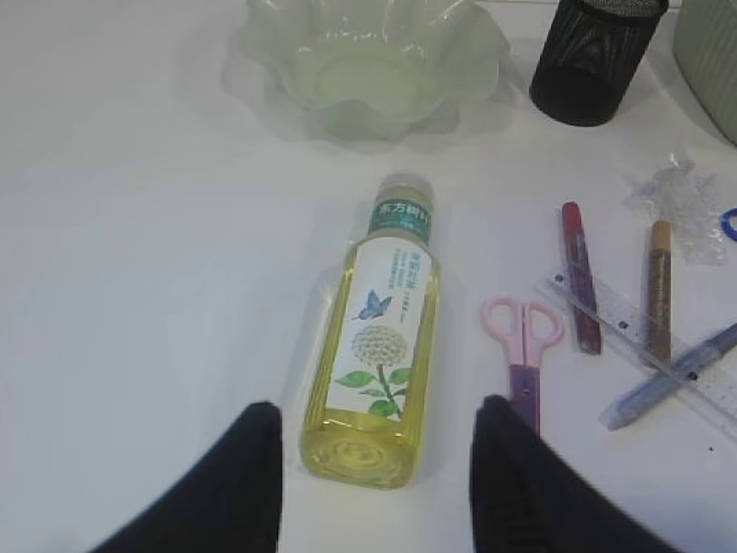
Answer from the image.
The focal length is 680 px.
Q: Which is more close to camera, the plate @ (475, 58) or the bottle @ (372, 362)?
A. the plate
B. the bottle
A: B
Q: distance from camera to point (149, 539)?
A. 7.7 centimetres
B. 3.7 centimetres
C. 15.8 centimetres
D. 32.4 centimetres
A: A
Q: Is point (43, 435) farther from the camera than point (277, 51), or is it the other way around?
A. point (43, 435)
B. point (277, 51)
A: B
